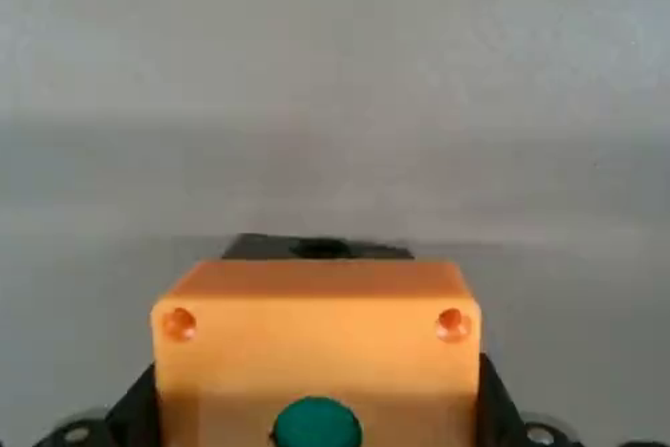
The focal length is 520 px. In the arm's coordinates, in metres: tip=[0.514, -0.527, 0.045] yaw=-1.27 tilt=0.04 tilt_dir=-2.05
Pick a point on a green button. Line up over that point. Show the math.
Green button: pixel (316, 431)
Spot straight below the gripper: (327, 365)
Gap right in the image ≈ -0.001 m
Gap up in the image ≈ -0.001 m
Image right, in the arm's axes = (cos(yaw), sin(yaw)) = (cos(-1.27), sin(-1.27)) = (0.296, -0.955)
Image up, in the arm's axes = (-sin(yaw), cos(yaw)) = (0.955, 0.296)
Move = gap right · image right + gap up · image up = -0.001 · (0.296, -0.955) + (-0.001) · (0.955, 0.296) = (-0.001, 0.001) m
Target = tip + move = (0.514, -0.527) + (-0.001, 0.001) = (0.513, -0.526) m
Distance to move = √((-0.001)² + 0.001²) = 0.001 m
Lined up before moving (within 0.02 m)? 0.001 < 0.02, so yes
